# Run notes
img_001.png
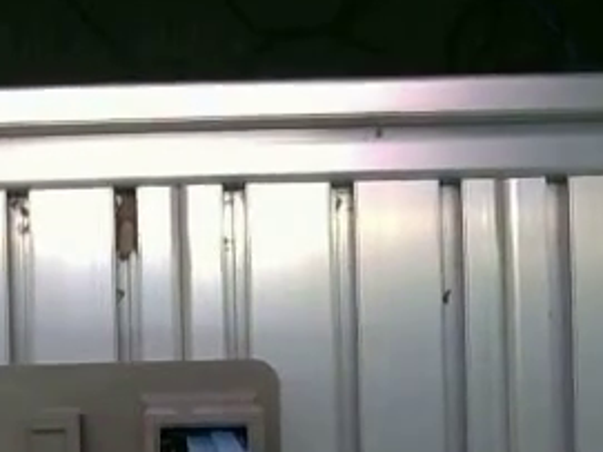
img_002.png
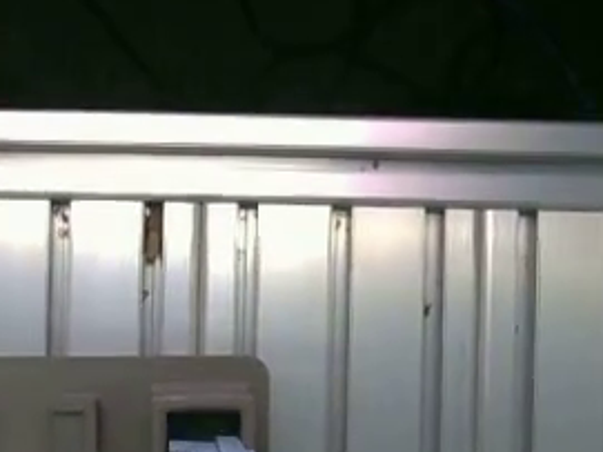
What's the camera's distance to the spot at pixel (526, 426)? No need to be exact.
39 cm
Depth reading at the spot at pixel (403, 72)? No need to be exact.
127 cm
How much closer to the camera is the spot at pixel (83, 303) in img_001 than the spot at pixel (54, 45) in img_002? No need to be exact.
90 cm
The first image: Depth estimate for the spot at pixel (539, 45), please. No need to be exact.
124 cm
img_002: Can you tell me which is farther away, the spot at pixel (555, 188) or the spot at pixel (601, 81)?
the spot at pixel (601, 81)
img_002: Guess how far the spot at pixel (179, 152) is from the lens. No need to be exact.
38 cm
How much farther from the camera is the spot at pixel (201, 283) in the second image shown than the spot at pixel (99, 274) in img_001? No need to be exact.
6 cm
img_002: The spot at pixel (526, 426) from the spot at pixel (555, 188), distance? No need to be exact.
10 cm
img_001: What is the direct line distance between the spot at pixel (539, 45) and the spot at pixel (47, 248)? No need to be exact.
104 cm
